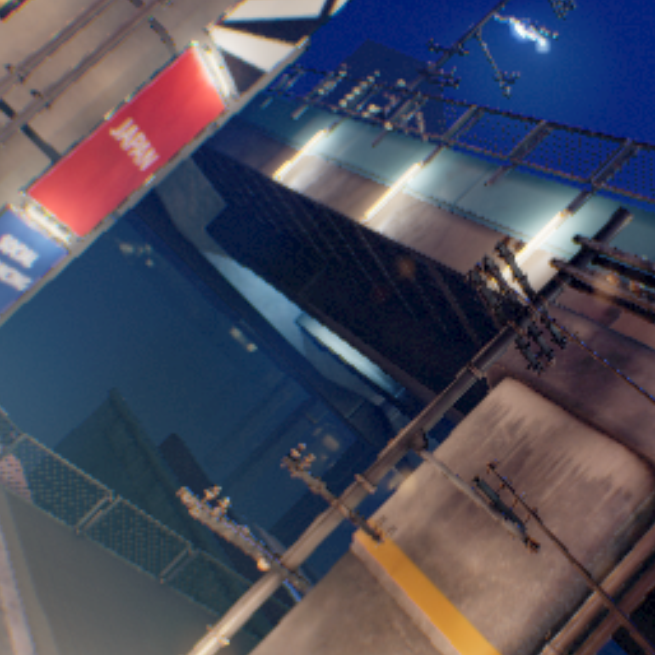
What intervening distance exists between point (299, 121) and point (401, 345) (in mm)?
7916

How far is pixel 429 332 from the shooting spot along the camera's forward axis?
20.4m

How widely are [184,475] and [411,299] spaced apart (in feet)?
49.4

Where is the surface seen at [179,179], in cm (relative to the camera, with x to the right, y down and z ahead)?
(-498, -522, 3199)

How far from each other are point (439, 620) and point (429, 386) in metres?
9.90

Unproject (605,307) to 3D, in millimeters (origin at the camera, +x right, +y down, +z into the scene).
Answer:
(4398, -318, 12303)

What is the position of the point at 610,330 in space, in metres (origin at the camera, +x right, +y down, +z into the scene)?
(3.93, 0.04, 10.76)

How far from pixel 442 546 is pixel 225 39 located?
12.0 meters

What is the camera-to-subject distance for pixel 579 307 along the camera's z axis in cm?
1266

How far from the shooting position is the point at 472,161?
691 inches

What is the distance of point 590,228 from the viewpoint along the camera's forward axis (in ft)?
45.1

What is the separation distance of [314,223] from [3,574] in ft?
39.5

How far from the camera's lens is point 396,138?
66.9ft

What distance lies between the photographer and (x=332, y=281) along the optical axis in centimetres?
2486

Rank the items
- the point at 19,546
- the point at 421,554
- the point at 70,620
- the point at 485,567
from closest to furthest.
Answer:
the point at 485,567
the point at 421,554
the point at 70,620
the point at 19,546

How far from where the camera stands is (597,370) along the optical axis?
1041 centimetres

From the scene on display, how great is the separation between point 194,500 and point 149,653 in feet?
29.1

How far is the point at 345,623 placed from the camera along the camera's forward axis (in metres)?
10.4

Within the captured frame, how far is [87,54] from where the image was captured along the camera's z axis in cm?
1629

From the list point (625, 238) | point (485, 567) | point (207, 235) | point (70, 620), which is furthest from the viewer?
point (207, 235)

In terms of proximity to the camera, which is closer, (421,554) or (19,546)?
(421,554)

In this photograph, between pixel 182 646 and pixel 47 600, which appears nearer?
pixel 47 600

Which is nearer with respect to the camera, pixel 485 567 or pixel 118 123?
pixel 485 567
